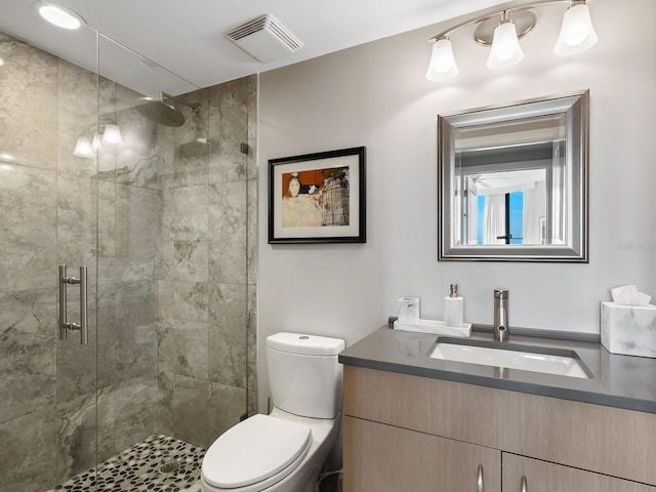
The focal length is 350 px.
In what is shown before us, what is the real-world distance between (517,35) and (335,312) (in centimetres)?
149

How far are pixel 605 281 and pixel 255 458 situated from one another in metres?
1.49

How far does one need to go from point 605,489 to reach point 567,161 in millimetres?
1112

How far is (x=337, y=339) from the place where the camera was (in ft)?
5.83

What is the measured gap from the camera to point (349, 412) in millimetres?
1248

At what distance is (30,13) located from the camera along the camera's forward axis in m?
1.44

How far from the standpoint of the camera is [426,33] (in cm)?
166

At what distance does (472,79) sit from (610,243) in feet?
2.89

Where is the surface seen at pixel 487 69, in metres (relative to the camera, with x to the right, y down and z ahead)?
(0.70, -0.77, 1.54)

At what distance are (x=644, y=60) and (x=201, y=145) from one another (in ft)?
6.31

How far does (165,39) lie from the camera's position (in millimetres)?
1769

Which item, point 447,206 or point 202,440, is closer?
point 447,206

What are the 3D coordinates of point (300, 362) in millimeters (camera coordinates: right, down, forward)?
(-129, 553, 1673)

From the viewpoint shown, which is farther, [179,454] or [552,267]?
[179,454]

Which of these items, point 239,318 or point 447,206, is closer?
point 447,206

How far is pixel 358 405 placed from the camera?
1228 mm

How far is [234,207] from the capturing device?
203cm

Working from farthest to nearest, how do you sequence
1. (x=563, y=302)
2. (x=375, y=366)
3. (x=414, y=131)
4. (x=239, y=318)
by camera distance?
(x=239, y=318)
(x=414, y=131)
(x=563, y=302)
(x=375, y=366)

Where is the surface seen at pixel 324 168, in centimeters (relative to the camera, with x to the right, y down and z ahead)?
(-2, -42, 189)

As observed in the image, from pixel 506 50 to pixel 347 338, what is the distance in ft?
4.74

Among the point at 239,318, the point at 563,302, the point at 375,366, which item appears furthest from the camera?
the point at 239,318

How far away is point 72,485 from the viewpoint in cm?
163

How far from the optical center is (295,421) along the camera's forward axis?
168 cm
